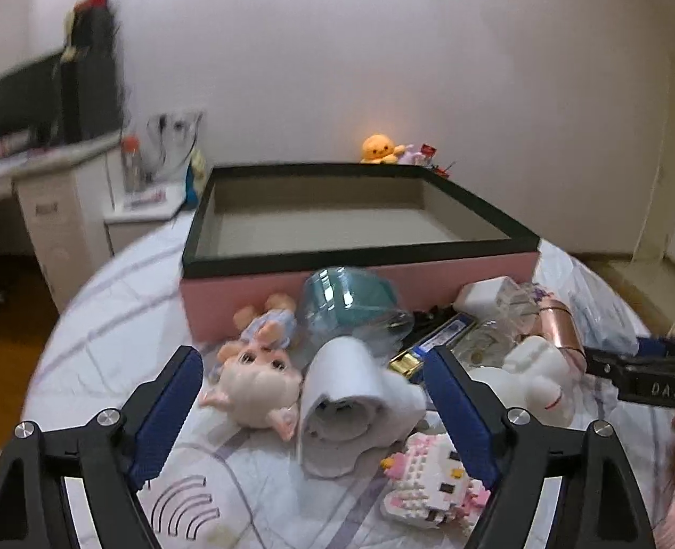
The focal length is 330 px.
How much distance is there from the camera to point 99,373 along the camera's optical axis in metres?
0.15

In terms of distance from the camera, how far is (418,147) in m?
1.46

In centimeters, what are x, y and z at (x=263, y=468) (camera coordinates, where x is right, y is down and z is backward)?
(-3.2, 8.8, -12.8)

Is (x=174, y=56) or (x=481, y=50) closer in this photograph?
(x=174, y=56)

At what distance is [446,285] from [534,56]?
6.065ft

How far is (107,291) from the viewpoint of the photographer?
224 mm

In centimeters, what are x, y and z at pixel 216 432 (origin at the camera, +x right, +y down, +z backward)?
(-5.8, 7.8, -14.1)

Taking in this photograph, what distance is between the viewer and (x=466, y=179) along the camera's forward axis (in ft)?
5.19

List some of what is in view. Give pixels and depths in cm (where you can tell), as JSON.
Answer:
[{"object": "white roll", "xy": [349, 400]}, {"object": "pig doll", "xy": [260, 384], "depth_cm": 13.6}, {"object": "block kitten", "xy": [430, 481], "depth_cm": 10.8}]

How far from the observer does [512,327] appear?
185mm

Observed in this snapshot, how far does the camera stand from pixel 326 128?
1354 mm

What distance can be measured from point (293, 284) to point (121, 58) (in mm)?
1554

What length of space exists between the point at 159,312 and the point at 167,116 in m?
1.35

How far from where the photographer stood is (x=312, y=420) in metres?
0.13

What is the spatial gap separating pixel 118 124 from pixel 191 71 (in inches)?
15.73

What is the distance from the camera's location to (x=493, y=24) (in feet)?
3.78

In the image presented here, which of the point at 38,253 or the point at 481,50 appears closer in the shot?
the point at 38,253

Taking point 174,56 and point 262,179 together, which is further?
point 174,56
